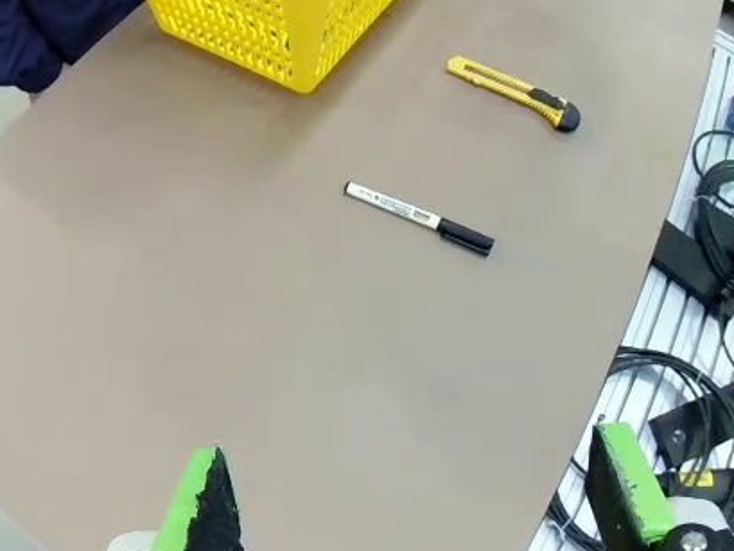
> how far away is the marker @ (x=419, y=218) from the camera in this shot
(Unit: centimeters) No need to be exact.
Looking through the camera, the marker @ (x=419, y=218) is about 55 cm away.
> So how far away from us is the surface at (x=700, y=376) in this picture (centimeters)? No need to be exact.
The range from the camera to the surface at (x=700, y=376) is 64 cm.
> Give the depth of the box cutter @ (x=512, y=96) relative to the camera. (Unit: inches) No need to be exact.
The distance from the camera to the box cutter @ (x=512, y=96) is 24 in.
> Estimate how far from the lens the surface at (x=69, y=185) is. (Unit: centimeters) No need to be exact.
The depth of the surface at (x=69, y=185) is 55 cm.
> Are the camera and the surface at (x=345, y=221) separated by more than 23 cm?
yes
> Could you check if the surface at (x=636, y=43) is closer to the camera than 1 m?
yes
